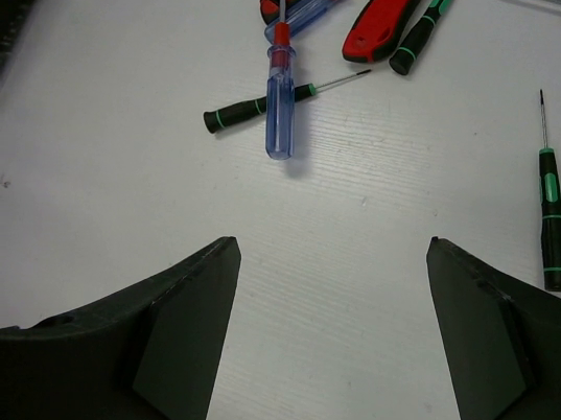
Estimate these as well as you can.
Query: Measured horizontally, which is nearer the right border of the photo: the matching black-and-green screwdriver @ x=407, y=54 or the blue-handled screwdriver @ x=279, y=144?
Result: the matching black-and-green screwdriver
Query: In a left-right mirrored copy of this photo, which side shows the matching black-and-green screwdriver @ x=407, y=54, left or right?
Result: left
